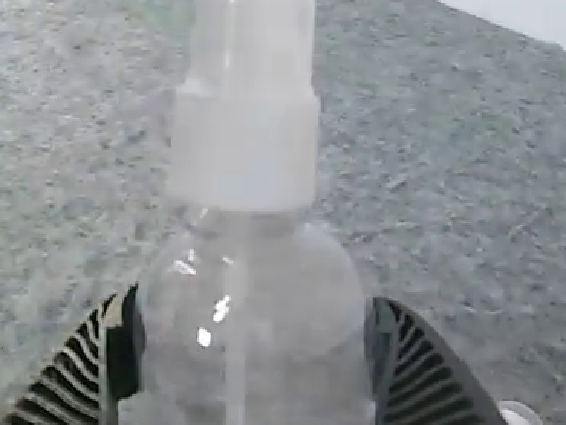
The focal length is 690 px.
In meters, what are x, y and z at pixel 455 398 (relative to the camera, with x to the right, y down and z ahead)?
(0.024, 0.026, 0.098)

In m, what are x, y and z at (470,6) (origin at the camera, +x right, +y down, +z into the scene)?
(0.135, -0.149, 0.492)

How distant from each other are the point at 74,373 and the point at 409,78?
36.1 cm

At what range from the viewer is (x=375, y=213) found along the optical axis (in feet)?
1.156

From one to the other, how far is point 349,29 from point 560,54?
0.456ft

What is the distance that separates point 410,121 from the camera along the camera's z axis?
402 millimetres

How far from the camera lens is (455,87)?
42.4cm

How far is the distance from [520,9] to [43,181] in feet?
1.104

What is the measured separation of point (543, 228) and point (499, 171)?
42 mm

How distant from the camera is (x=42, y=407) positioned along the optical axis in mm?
95

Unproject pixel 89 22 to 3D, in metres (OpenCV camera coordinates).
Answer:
(-0.120, -0.118, 0.424)

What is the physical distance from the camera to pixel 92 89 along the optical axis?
1.246 ft

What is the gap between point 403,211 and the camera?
355 millimetres

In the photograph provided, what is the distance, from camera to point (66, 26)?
1.378ft

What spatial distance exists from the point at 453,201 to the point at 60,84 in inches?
8.81

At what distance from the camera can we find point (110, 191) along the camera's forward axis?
0.327 m

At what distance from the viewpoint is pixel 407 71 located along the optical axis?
43.4 cm
